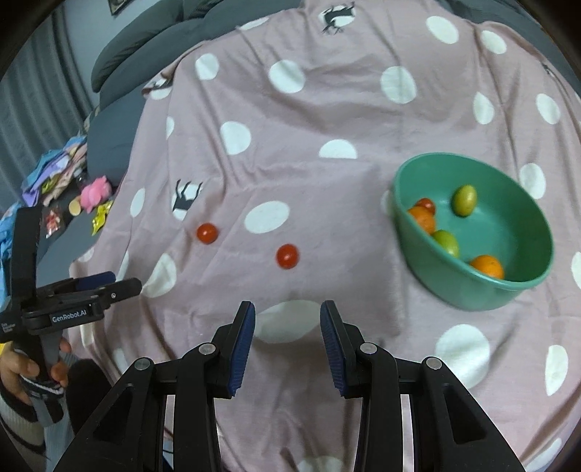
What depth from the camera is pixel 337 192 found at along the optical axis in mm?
319

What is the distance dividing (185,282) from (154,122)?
432 millimetres

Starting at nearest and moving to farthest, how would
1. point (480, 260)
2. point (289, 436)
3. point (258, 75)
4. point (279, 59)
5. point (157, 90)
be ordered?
point (289, 436) < point (480, 260) < point (279, 59) < point (258, 75) < point (157, 90)

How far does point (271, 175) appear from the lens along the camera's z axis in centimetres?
37.1

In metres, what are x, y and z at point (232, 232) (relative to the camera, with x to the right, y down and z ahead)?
(-0.083, -0.023, 0.321)

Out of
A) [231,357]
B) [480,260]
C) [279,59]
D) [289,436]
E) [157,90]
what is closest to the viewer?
[231,357]

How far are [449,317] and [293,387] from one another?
0.159 metres

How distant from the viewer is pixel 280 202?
34.3cm

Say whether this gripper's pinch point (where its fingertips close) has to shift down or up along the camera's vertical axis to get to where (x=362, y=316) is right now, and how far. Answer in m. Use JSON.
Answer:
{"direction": "down", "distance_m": 0.020}

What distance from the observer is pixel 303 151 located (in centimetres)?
37.6

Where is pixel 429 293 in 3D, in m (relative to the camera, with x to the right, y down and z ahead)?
(0.140, 0.045, 0.190)

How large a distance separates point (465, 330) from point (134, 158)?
694 millimetres

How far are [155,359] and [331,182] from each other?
1.087ft

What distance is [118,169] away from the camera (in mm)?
527

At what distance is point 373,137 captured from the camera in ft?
1.148

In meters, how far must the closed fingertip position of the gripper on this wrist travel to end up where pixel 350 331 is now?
0.045

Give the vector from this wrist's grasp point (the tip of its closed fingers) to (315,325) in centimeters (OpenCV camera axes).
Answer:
(1.9, 2.4, 4.1)

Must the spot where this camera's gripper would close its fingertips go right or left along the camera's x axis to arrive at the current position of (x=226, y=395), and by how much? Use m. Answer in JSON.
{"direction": "left", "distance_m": 0.023}

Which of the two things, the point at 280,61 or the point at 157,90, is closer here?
the point at 280,61

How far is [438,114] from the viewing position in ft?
0.947

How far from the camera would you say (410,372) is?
6.6cm

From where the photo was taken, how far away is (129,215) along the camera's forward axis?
419mm

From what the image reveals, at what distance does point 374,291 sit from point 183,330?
187 mm

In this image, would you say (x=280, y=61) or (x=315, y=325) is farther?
(x=280, y=61)

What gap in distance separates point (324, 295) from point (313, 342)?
0.063 meters

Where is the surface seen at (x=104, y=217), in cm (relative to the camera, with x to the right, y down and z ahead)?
(-50.7, -8.5, 45.2)

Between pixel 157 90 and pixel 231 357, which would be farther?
pixel 157 90
